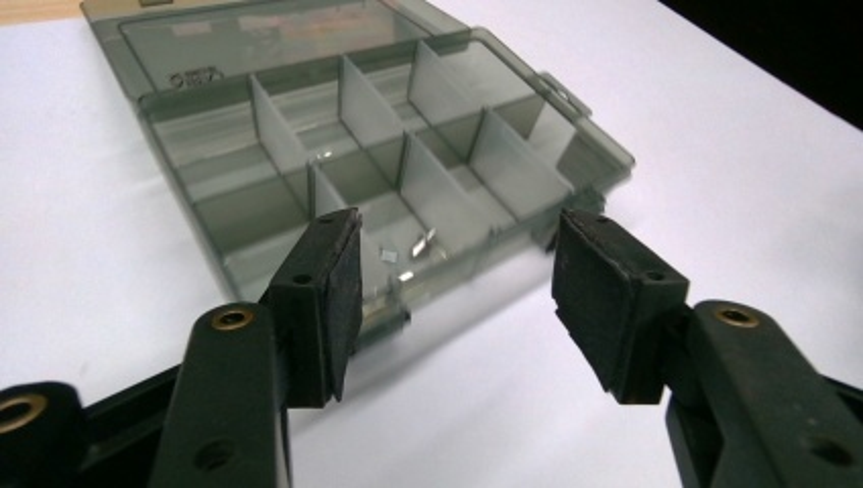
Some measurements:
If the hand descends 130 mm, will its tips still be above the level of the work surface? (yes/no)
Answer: No
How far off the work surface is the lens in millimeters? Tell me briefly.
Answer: The camera is 175 mm above the work surface.
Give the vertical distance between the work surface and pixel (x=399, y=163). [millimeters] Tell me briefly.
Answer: Relative to the work surface, the height of pixel (x=399, y=163) is 24 mm.
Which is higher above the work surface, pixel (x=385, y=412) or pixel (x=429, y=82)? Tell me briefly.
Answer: Of pixel (x=385, y=412) and pixel (x=429, y=82), pixel (x=429, y=82) is higher.
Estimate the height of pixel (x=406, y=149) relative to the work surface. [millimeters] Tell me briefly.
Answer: Measured up from the work surface, pixel (x=406, y=149) is at 34 mm.
